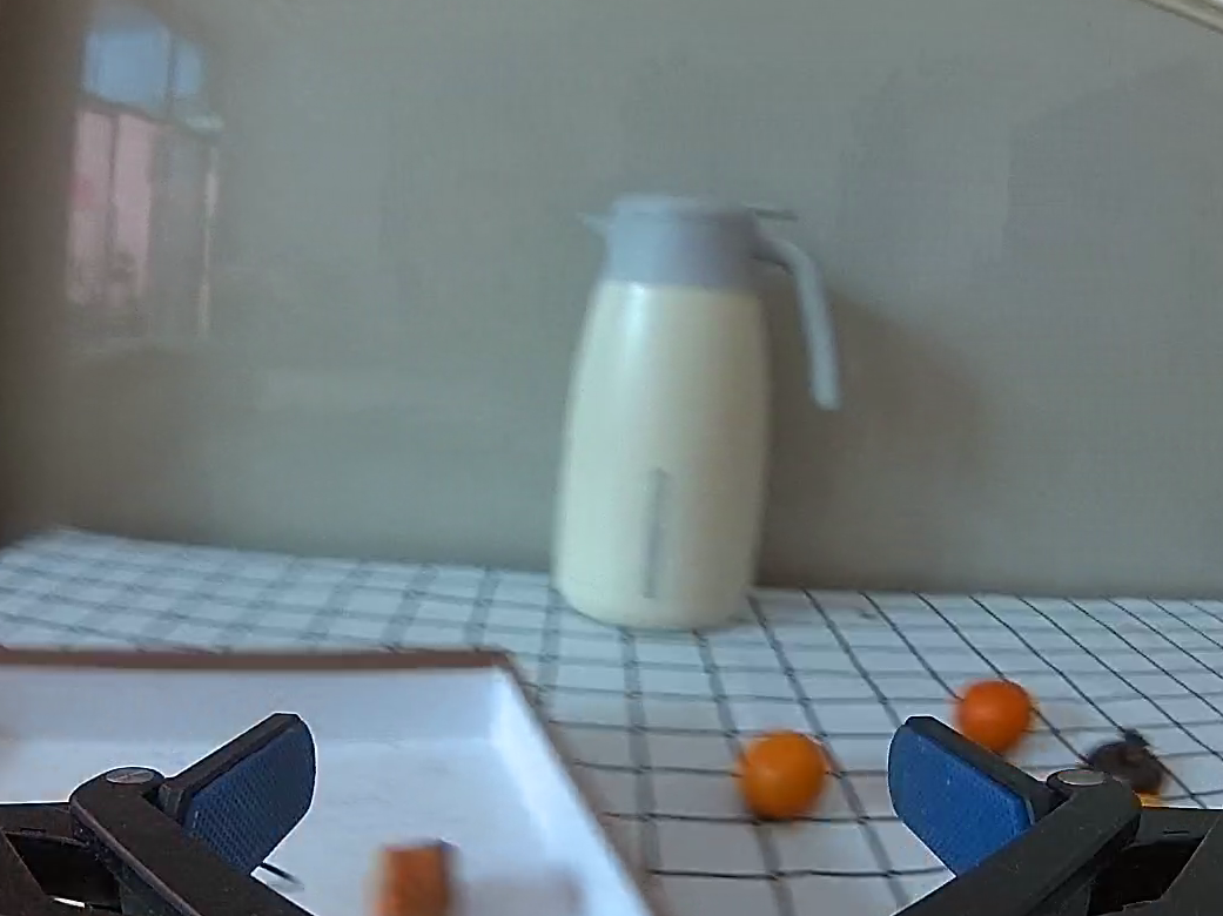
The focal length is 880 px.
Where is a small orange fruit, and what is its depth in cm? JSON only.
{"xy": [784, 768], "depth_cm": 35.1}
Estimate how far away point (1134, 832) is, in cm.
8.2
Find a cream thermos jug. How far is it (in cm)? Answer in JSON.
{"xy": [666, 408], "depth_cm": 53.1}
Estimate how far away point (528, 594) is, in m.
0.619
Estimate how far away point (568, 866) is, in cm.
30.0
